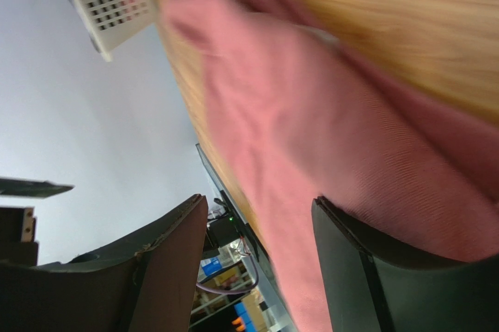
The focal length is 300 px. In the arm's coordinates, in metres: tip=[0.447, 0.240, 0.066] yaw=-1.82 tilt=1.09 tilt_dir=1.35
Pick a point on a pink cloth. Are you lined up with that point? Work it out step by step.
Pink cloth: pixel (355, 138)
Going straight down, the gripper lands at: (300, 179)
Gap right in the image ≈ 0.020 m
Gap up in the image ≈ 0.047 m
Image right, in the arm's axes = (cos(yaw), sin(yaw)) = (cos(-1.82), sin(-1.82)) = (-0.247, -0.969)
Image up, in the arm's axes = (-sin(yaw), cos(yaw)) = (0.969, -0.247)
Move = gap right * image right + gap up * image up = 0.020 * (-0.247, -0.969) + 0.047 * (0.969, -0.247) = (0.041, -0.031) m
Target = tip + move = (0.447, 0.240) + (0.041, -0.031) = (0.488, 0.209) m
Length of the move = sqrt(0.041^2 + (-0.031)^2) = 0.051 m
Lined up (within 0.02 m)? 0.051 >= 0.02, so no
